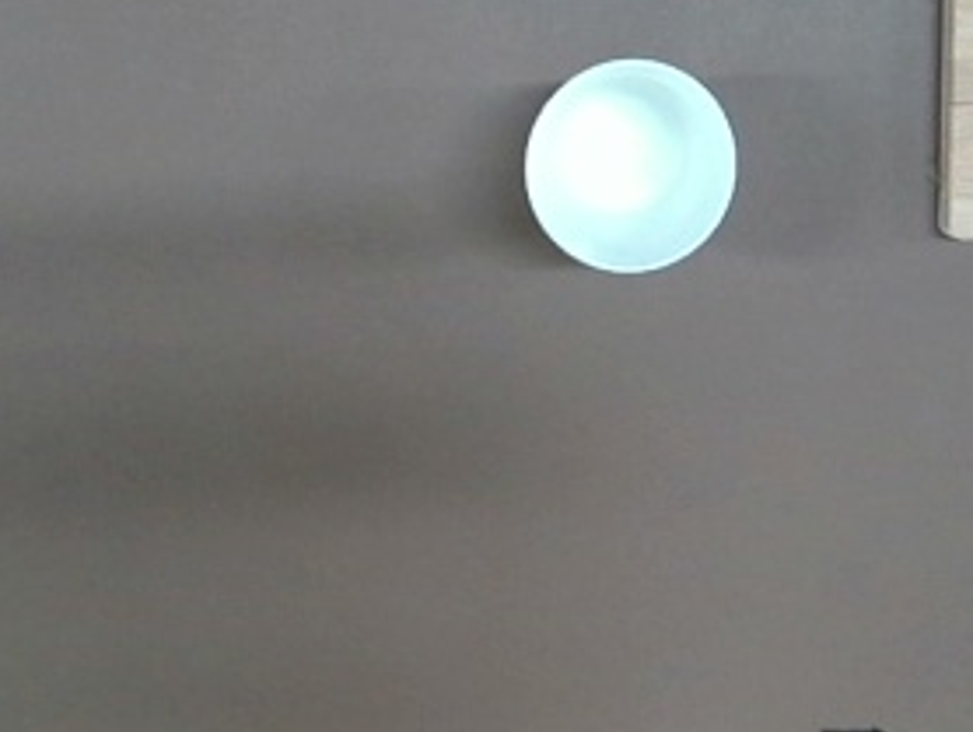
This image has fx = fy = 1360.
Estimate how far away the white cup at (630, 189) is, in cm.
51.2
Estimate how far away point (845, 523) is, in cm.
59.1
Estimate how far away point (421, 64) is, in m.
0.57
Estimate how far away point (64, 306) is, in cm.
58.8
